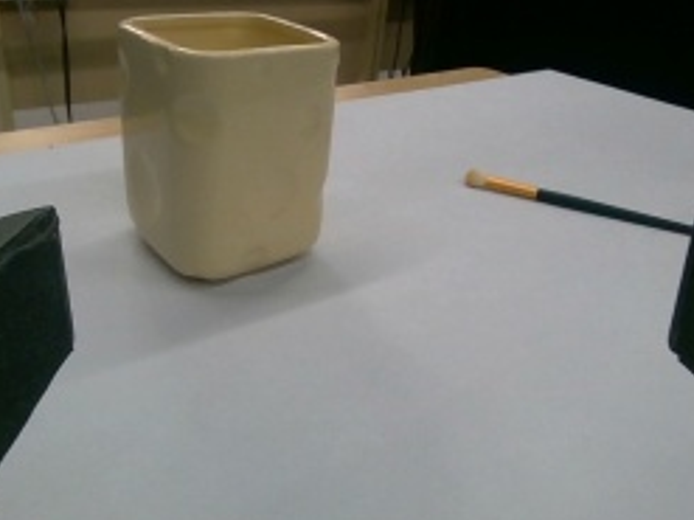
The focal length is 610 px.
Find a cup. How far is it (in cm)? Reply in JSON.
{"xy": [228, 74], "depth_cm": 24.2}
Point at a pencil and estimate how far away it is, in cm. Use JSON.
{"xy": [501, 186], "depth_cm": 41.3}
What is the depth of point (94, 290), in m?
0.283
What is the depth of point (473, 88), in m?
0.648
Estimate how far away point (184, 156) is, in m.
0.259
